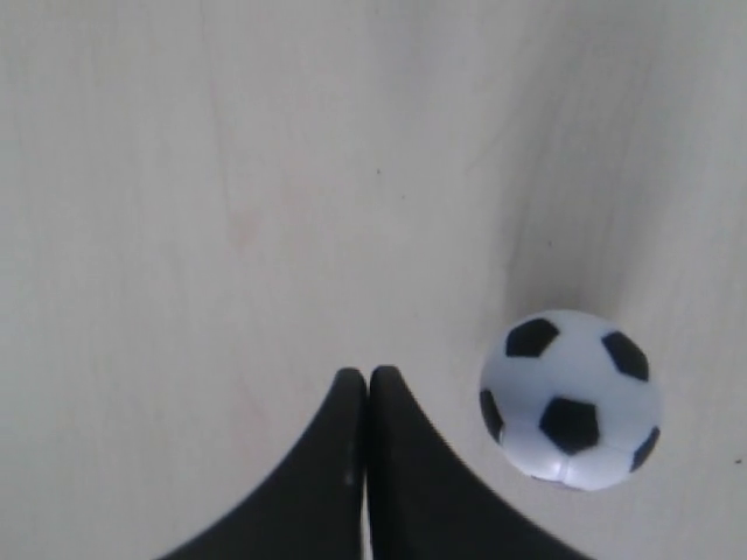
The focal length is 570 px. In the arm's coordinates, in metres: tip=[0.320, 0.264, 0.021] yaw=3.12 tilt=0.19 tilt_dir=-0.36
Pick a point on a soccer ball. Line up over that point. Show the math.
Soccer ball: at (569, 397)
Where the gripper would land: (386, 355)
Error right in the picture ≈ 0.038 m
Error up in the picture ≈ 0.012 m (measured in the arm's xy plane; from this camera angle, the point appears below the landing spot)
Picture right, in the arm's axes = (cos(yaw), sin(yaw)) = (cos(3.12), sin(3.12)) = (-1.000, 0.022)
Picture up, in the arm's axes = (-sin(yaw), cos(yaw)) = (-0.022, -1.000)
Move = error right × picture right + error up × picture up = 0.038 × (-1.000, 0.022) + 0.012 × (-0.022, -1.000) = (-0.038, -0.011) m
New position = tip + move = (0.320, 0.264) + (-0.038, -0.011) = (0.282, 0.253) m
Length of the move = √((-0.038)² + (-0.011)²) = 0.040 m
Lined up before moving (within 0.02 m)? 0.040 ≥ 0.02, so no
